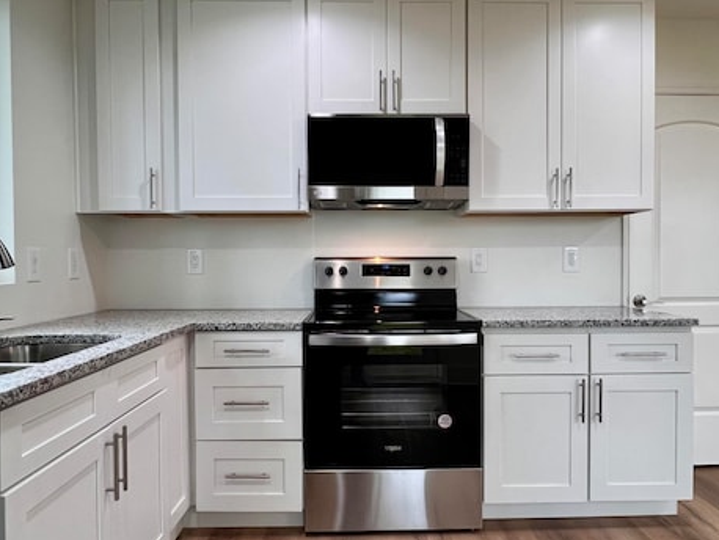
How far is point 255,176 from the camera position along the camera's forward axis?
2389 mm

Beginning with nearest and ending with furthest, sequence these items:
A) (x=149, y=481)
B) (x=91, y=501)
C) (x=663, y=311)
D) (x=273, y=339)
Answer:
(x=91, y=501) < (x=149, y=481) < (x=273, y=339) < (x=663, y=311)

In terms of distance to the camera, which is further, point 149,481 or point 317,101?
point 317,101

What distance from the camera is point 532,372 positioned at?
7.11 feet

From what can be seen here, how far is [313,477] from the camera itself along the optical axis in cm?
214

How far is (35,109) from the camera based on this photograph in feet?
7.07

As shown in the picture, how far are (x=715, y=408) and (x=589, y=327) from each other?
1.21 meters

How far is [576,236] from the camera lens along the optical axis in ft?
8.82

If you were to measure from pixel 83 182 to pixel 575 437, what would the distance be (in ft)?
7.94

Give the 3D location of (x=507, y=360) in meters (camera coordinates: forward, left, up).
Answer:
(2.17, -0.61, -0.37)

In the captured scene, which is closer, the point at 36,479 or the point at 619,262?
the point at 36,479

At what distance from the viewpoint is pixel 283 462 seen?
2163 mm

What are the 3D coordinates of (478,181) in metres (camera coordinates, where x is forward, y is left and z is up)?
(2.38, -0.54, 0.40)

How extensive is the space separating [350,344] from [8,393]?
1.25 m

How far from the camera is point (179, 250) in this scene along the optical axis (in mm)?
2700

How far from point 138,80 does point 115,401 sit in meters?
1.52

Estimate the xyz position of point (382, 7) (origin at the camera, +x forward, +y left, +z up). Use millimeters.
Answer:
(2355, -103, 1169)

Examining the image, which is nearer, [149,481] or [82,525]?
[82,525]

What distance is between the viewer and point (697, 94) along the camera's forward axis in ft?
8.92

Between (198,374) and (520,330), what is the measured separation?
133 centimetres

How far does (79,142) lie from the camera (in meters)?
2.44

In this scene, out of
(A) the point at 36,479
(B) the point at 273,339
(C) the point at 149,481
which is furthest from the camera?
(B) the point at 273,339

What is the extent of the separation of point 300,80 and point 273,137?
28cm
